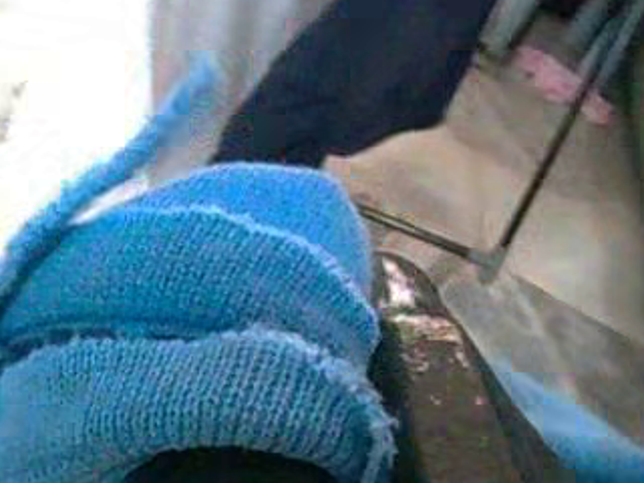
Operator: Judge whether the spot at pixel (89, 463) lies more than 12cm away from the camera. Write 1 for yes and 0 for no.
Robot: 0
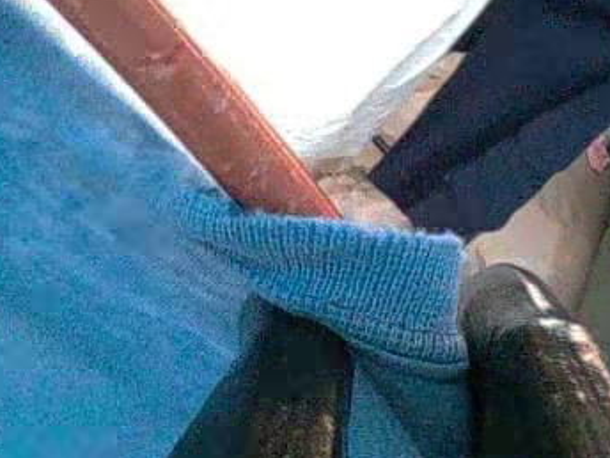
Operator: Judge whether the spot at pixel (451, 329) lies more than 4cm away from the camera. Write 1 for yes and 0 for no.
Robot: 1
